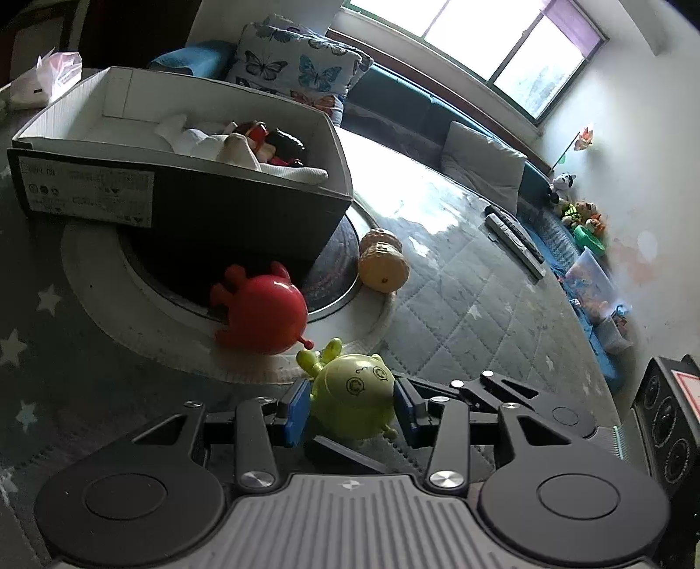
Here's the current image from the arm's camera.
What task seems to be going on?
Picking up toys, probably to box them

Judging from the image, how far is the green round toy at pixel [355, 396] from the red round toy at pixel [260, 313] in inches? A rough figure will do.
3

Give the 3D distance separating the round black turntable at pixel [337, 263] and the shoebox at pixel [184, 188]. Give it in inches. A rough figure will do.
6

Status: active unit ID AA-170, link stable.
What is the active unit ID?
The active unit ID is AA-170.

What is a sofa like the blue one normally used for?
Sitting or lounging

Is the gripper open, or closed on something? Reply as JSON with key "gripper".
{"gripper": "closed"}

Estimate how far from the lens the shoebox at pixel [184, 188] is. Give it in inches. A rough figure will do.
7

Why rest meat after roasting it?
Resting lets the juices settle back into the meat so it stays moist when cut.

